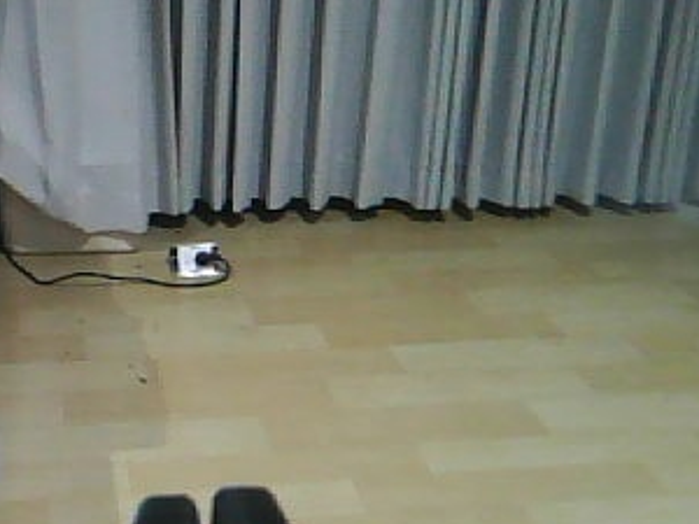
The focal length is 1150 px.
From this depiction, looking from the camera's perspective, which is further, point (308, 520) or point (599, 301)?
point (599, 301)

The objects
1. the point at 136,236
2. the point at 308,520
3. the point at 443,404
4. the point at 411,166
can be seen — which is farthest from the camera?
the point at 411,166

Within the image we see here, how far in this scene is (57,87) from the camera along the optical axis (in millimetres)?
2539

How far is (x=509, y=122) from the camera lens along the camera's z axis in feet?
9.970

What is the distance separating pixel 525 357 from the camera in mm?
2361

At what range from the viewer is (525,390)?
2239 mm

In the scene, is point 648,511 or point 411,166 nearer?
point 648,511

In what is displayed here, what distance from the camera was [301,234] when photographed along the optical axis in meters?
2.919

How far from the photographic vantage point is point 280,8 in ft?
9.146

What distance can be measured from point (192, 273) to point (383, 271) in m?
0.451

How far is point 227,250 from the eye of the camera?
2801mm

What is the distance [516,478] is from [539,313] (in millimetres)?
699

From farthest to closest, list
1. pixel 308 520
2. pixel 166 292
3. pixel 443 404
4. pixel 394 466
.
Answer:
pixel 166 292 > pixel 443 404 > pixel 394 466 > pixel 308 520

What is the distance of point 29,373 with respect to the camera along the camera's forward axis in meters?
2.133

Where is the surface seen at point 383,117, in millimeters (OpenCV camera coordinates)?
(83, -365, 2956)

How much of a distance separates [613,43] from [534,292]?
2.476 feet

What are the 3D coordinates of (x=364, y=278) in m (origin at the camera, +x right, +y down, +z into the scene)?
(0.035, 0.038, 2.683)

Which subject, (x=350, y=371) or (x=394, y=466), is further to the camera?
(x=350, y=371)

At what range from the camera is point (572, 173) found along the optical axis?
3167 millimetres

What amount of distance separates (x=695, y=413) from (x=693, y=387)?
11.1 centimetres

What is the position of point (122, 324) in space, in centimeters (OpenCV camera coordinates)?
(-47.1, 13.2, 236.3)

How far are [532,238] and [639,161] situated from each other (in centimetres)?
39.5

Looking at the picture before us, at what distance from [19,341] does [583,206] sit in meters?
1.616
